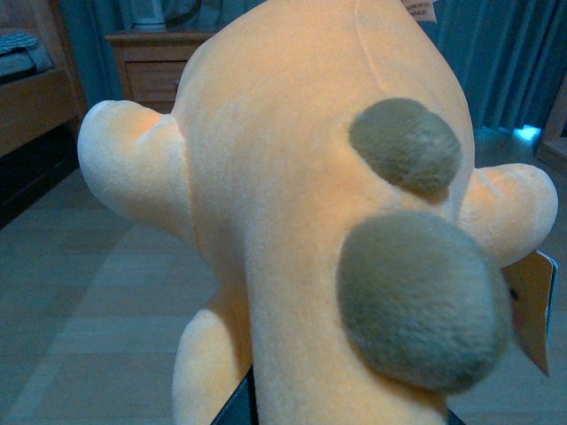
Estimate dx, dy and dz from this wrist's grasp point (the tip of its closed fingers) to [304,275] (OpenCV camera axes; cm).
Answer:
(-0.4, -1.3, -4.1)

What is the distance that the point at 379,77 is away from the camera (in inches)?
3.39

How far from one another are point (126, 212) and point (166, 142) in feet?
0.101

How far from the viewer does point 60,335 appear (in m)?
0.761

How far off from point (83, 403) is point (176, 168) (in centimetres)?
70.9

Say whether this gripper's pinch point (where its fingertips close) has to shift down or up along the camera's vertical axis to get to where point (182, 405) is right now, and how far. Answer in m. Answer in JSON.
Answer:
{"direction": "down", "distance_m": 0.039}

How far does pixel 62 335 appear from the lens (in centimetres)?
76.1

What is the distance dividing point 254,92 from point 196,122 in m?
0.027

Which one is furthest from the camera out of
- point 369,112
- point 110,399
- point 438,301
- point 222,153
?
point 110,399

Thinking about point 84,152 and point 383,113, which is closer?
point 383,113

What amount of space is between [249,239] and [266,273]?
0.037 feet

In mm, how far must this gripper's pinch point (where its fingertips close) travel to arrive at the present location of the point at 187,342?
51

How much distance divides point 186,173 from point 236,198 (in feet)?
0.112

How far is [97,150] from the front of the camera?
11.6cm

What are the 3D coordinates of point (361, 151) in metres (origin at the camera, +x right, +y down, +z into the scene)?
(0.014, -0.011, 0.062)

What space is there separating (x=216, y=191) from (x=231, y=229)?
0.044 feet

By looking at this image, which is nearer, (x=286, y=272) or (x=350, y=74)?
(x=286, y=272)

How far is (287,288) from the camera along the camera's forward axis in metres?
0.061

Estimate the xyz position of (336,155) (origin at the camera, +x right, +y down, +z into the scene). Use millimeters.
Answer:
(9, -11, 63)

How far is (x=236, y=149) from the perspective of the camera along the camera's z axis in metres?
0.088

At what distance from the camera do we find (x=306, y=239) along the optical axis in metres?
0.061

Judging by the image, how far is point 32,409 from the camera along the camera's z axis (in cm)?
62.5

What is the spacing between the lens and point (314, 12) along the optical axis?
10.7cm

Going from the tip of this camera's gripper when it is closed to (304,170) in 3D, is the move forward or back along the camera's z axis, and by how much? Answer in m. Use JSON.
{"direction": "back", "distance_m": 0.034}

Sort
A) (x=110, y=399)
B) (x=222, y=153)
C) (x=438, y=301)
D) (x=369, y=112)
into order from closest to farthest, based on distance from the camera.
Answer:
(x=438, y=301)
(x=369, y=112)
(x=222, y=153)
(x=110, y=399)

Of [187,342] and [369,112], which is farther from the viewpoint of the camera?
[187,342]

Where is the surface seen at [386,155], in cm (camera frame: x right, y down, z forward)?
(1.7, -1.0, 5.9)
